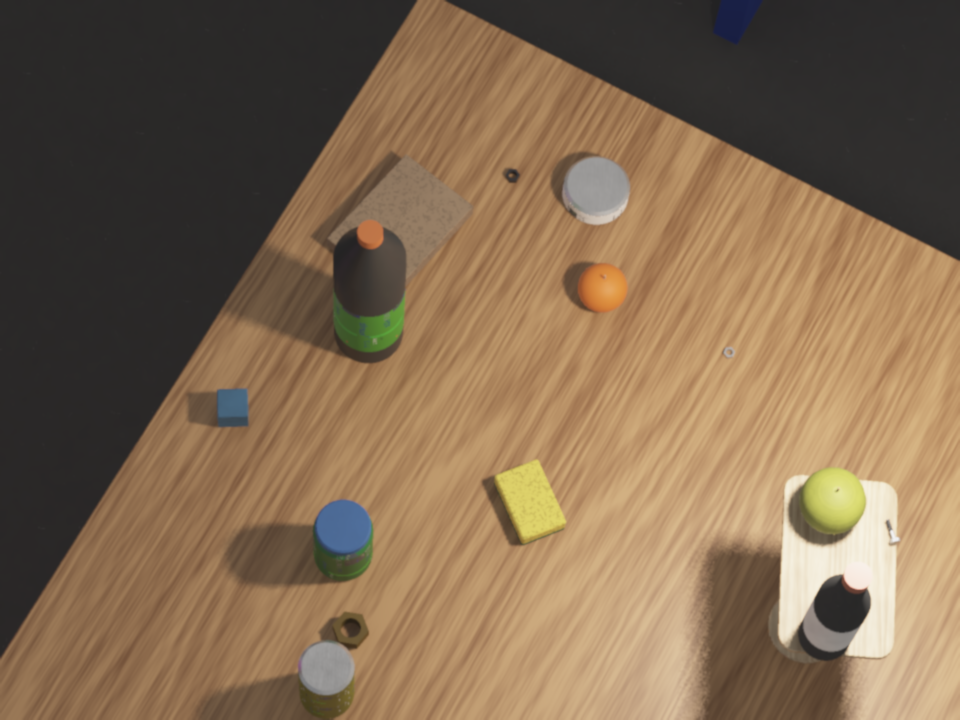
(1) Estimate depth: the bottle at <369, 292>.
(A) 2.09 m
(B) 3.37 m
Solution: (B) 3.37 m
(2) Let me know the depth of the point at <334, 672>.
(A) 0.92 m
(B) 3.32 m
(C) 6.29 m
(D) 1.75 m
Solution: (B) 3.32 m
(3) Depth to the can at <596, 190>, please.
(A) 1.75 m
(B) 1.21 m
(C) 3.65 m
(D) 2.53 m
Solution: (C) 3.65 m
